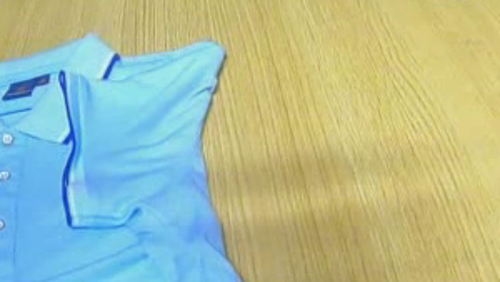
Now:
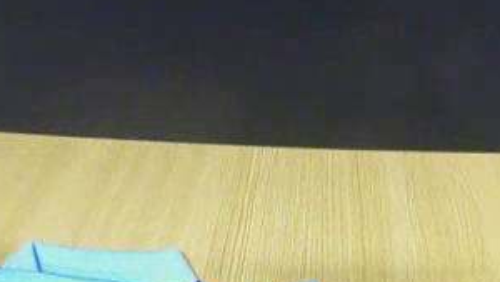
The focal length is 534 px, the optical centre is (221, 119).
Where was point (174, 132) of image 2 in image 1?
out of view
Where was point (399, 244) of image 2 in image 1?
[288, 1]
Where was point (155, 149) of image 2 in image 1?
out of view
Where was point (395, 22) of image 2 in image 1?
out of view
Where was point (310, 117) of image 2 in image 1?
out of view
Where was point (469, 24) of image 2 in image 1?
out of view
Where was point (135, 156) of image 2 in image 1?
out of view
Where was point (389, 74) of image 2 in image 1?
out of view
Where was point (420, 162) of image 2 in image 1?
out of view
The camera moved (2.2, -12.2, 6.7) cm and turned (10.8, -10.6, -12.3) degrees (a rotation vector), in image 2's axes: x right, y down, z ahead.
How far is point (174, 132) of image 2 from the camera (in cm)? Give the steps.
Same point in image 1: out of view, so can't triangulate
Depth ≈ 53.7 cm
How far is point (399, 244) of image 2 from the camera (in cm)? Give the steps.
Same point in image 1: (288, 1)
Lens distortion: too large to triangulate
Depth ≈ 40.1 cm
